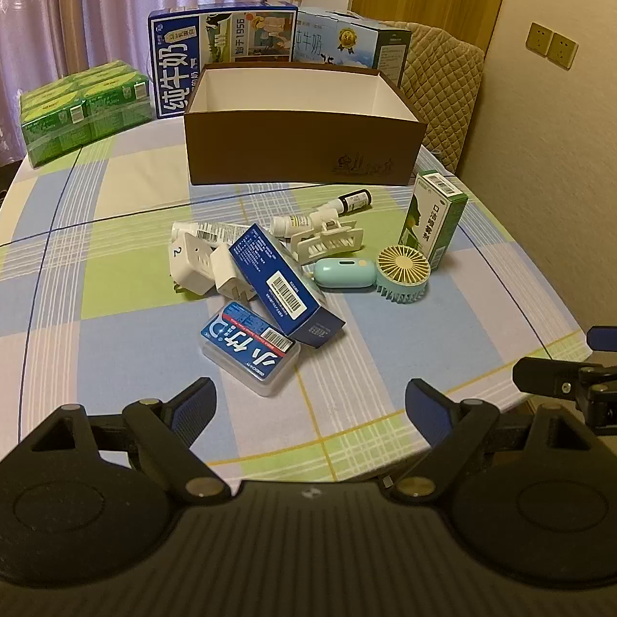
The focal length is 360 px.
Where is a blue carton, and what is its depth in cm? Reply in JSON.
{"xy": [277, 283], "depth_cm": 32.1}
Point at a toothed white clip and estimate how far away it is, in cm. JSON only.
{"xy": [328, 240], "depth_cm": 41.8}
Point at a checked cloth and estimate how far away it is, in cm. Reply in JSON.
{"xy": [126, 298], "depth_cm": 36.9}
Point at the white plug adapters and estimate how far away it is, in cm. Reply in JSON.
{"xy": [192, 264], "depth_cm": 34.7}
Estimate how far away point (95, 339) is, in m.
0.331
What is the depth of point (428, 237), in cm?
39.7
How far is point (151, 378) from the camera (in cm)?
31.5
